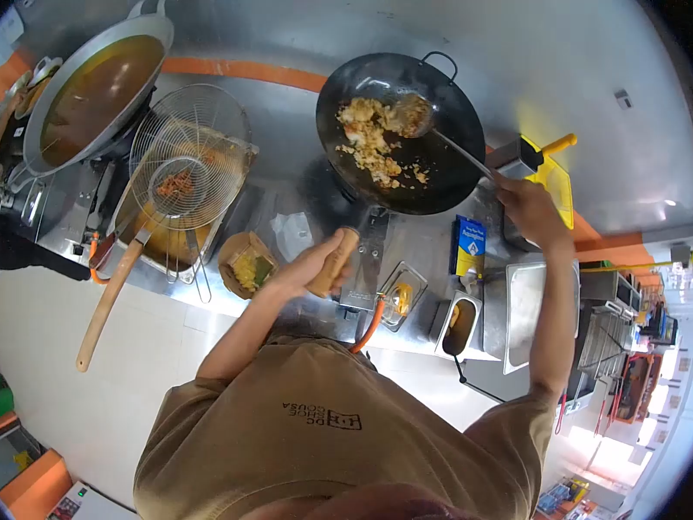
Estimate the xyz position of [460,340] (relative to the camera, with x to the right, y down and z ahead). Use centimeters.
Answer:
(32.6, 22.6, 67.9)

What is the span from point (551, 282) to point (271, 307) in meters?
0.423

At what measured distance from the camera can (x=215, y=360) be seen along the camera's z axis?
1.230 ft

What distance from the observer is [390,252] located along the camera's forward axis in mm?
733

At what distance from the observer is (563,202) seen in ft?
2.408

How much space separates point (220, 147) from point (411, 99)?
1.396ft

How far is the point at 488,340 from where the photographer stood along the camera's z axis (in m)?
0.746

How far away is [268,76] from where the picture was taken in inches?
28.42

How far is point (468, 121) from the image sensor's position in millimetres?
520

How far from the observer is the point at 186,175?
19.73 inches

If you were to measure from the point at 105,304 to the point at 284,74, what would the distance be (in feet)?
2.790

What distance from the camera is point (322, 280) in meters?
0.431

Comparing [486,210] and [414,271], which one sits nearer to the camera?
[414,271]

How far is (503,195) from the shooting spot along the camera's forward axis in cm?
34.7

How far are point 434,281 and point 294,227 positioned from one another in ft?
1.410

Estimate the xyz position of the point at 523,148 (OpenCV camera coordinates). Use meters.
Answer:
(0.506, -0.311, 0.578)

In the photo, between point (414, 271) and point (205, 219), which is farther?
point (414, 271)

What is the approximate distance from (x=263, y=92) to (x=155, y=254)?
1.798 ft

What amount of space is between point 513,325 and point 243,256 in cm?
91.7

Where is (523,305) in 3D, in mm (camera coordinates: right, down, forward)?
(654, 162, 807)
